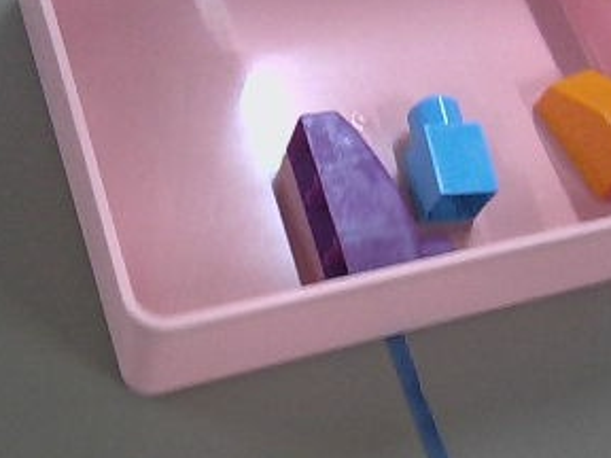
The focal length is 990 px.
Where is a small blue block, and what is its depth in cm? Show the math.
Pixel: (448, 160)
Edges: (431, 95), (462, 219)
Size in the image = √((462 - 431)² + (219 - 95)²) = 128 px
Real size ≈ 6.3 cm
Depth = focal length · real size / size in the image = 990 · 6.3 / 128 = 48.7 cm
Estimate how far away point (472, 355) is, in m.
0.473
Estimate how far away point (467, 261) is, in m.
0.378
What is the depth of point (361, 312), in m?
0.400
